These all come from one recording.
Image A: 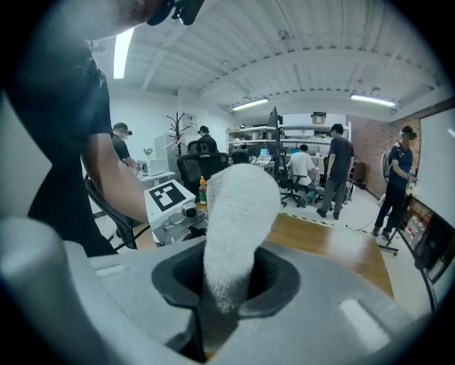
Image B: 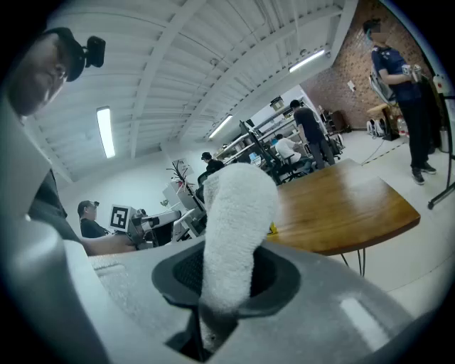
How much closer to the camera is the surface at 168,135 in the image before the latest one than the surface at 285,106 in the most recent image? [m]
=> 0.66 m.
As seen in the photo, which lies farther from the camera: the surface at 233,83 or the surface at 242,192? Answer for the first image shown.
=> The surface at 233,83.
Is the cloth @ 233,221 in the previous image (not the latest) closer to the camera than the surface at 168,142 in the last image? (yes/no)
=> Yes.
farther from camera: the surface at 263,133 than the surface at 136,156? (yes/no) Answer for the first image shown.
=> Yes.
